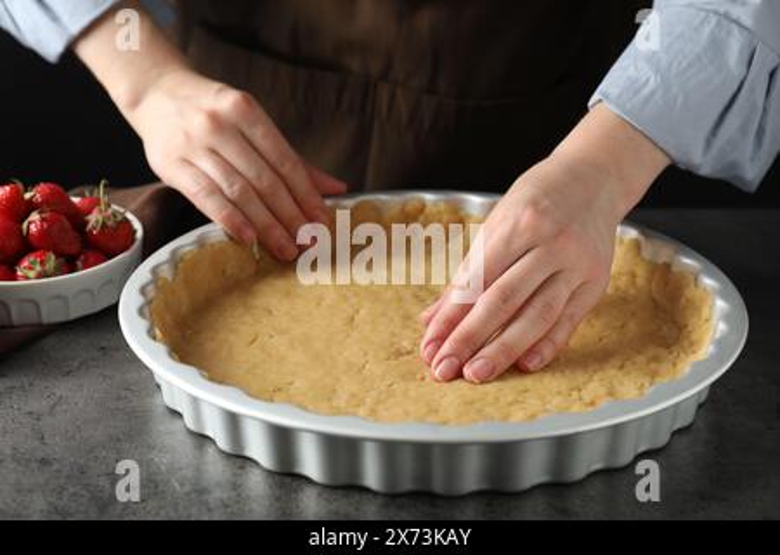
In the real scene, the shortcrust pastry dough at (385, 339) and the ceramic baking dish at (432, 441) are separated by 13.8 cm, point to point.
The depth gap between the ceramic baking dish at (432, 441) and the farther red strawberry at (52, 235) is 17.0 cm.
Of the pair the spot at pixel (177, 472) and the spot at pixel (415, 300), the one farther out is the spot at pixel (415, 300).
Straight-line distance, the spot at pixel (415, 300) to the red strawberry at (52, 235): 18.8 cm.
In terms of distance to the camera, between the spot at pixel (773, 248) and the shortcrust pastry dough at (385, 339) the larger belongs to the spot at pixel (773, 248).
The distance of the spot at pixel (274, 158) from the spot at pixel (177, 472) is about 19.4 cm.
